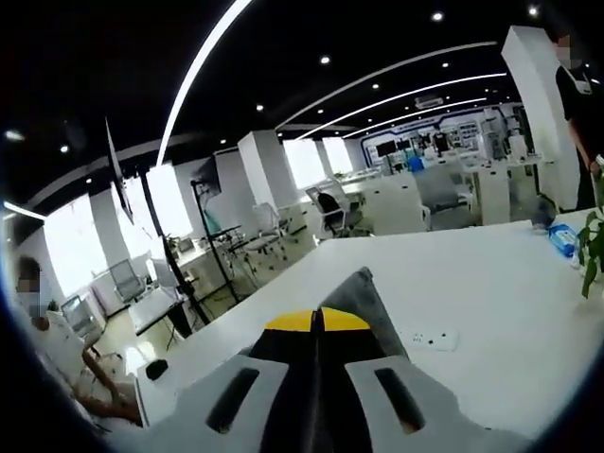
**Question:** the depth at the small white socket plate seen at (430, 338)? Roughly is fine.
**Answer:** 0.31 m, roughly.

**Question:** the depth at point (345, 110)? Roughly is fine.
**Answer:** 4.68 m, roughly.

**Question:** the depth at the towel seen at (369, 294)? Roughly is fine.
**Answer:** 0.15 m, roughly.

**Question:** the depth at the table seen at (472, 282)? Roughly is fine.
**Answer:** 0.38 m, roughly.

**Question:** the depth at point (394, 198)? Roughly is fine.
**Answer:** 2.37 m, roughly.

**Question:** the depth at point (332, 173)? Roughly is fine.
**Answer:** 5.10 m, roughly.

